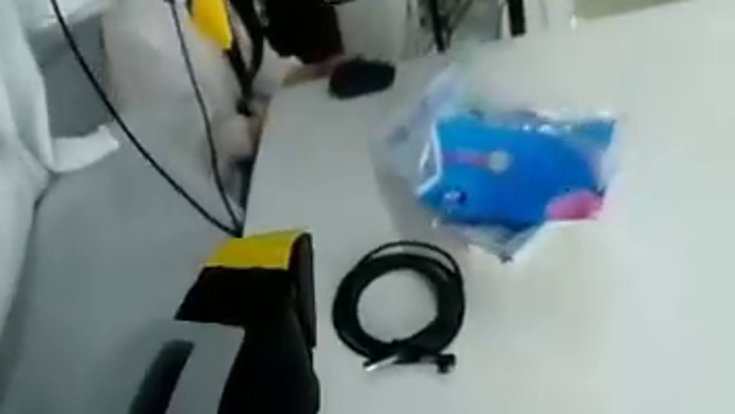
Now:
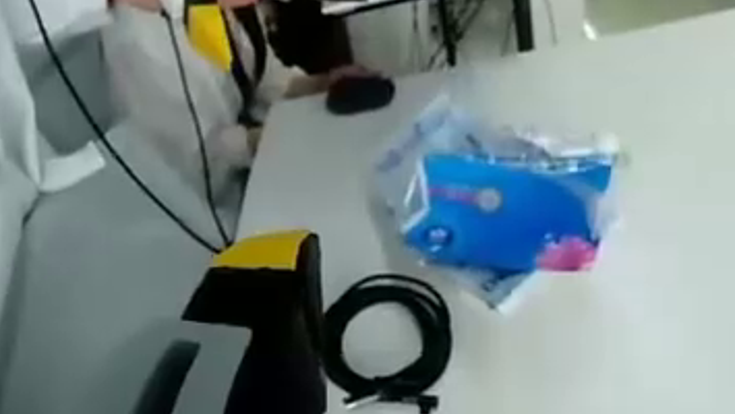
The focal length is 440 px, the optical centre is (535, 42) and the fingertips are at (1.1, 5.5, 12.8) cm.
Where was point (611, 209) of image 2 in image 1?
[615, 163]
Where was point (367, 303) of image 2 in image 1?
[380, 271]
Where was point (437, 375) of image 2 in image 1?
[453, 335]
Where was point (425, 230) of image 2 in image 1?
[439, 192]
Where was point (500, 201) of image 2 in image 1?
[509, 162]
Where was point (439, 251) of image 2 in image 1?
[454, 210]
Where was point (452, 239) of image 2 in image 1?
[465, 199]
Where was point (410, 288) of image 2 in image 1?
[422, 254]
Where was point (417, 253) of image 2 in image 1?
[431, 214]
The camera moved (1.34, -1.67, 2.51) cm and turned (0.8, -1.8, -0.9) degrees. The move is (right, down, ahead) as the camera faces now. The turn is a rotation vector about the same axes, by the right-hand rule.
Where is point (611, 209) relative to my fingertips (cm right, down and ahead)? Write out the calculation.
Match in image 1: (615, 163)
Lens distortion: too large to triangulate
Depth by eye: about 24.0 cm
Right of the camera: about 4.4 cm
Down from the camera: about 9.7 cm
From the fingertips = (right, down, depth) - fingertips = (4.4, 9.7, 24.0) - (1.1, 5.5, 12.8) = (3.3, 4.2, 11.2) cm
Between the fingers? no
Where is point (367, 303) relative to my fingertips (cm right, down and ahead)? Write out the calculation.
Match in image 1: (380, 271)
Lens distortion: too large to triangulate
Depth by eye: about 27.8 cm
Right of the camera: about -13.0 cm
Down from the camera: about 20.3 cm
From the fingertips = (right, down, depth) - fingertips = (-13.0, 20.3, 27.8) - (1.1, 5.5, 12.8) = (-14.1, 14.8, 15.0) cm
Between the fingers? no
